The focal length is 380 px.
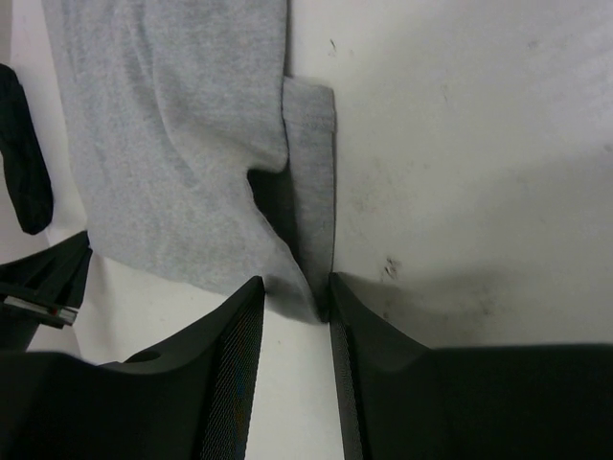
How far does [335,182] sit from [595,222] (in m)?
0.081

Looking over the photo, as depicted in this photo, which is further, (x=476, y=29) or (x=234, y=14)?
(x=234, y=14)

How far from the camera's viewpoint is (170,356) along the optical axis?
72 millimetres

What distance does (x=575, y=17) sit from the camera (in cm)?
8.2

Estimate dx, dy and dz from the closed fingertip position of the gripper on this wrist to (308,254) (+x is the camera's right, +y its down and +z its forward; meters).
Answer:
(0.005, -0.011, 0.004)

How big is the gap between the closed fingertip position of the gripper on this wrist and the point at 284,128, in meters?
0.062

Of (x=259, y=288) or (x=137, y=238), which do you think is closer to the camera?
(x=259, y=288)

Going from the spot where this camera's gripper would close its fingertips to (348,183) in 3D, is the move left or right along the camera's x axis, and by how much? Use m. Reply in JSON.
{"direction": "right", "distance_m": 0.020}

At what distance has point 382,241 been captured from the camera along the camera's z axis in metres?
0.132

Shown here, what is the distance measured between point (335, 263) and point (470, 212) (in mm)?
59

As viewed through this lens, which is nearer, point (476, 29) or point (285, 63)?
point (476, 29)

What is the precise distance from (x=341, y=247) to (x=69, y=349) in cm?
75.5

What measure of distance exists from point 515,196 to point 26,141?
650mm

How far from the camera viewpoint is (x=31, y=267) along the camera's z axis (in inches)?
15.11

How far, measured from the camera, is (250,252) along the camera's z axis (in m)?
0.175

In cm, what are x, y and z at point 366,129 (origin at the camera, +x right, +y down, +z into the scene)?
(2.0, -3.5, 12.7)

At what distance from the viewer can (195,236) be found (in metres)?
0.213

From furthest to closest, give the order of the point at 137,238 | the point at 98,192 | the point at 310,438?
the point at 98,192 → the point at 137,238 → the point at 310,438

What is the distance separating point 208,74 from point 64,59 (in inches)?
10.84

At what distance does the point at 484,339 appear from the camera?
0.112 m

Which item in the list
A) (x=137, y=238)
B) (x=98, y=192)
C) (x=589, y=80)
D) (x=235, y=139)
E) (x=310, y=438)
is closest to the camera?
(x=589, y=80)

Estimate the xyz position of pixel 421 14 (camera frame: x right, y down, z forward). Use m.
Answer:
(0.032, -0.062, 0.105)

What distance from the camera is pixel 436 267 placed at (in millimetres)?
119

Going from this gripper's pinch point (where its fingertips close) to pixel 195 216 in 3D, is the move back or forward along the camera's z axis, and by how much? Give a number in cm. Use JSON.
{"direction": "forward", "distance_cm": 6.2}

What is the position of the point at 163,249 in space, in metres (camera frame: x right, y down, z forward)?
(-0.093, 0.010, 0.242)

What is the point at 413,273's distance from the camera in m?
0.126
